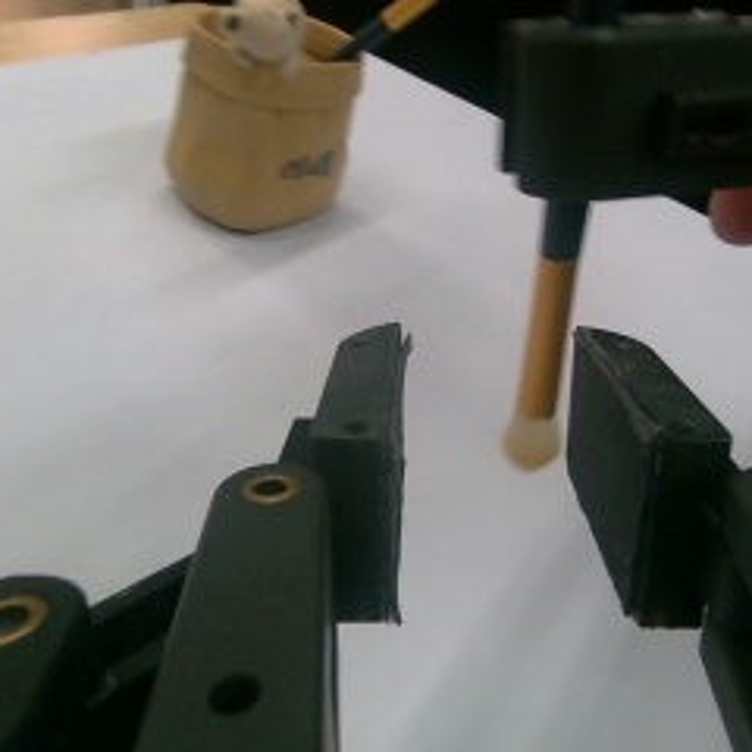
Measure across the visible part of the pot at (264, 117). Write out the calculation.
Actual span ≈ 7.3 cm
Edges: (180, 108), (347, 138)
Span in pixels = √((347 - 180)² + (138 - 108)²) = 170 px
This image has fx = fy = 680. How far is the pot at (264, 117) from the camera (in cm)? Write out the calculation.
Depth = focal length × actual span / span in pixels = 680 × 7.3 / 170 = 29.2 cm
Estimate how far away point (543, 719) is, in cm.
18.3
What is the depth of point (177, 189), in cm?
31.2
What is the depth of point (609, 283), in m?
0.362
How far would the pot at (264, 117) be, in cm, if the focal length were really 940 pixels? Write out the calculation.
Depth = focal length × actual span / span in pixels = 940 × 7.3 / 170 = 40.4 cm
